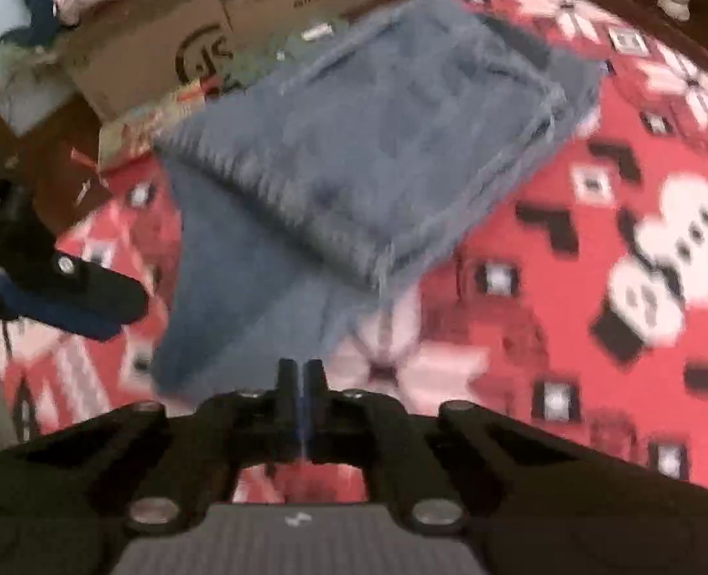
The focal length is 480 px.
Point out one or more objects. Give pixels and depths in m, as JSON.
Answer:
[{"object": "blanket", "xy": [640, 280], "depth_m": 0.240}]

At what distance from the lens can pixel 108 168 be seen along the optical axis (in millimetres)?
977

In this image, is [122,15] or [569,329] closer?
[569,329]

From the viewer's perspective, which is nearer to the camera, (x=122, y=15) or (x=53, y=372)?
(x=53, y=372)

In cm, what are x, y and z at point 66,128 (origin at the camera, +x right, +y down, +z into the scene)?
(-87.0, -47.9, 122.9)

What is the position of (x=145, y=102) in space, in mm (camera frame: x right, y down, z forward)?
(-525, -469, 1082)

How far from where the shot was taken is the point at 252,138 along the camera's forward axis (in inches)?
10.83

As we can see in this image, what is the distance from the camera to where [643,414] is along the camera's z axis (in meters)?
0.208

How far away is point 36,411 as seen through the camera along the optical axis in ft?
0.799

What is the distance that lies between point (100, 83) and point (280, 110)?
0.961 m

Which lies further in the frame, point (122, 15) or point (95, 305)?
point (122, 15)

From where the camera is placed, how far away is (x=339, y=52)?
29.5 cm

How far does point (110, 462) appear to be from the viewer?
0.061m

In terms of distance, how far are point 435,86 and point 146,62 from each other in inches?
39.46

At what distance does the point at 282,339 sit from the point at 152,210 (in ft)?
0.478

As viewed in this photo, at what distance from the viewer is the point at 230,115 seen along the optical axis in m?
0.288

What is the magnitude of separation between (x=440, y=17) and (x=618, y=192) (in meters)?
0.173

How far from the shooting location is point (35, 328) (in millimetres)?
273
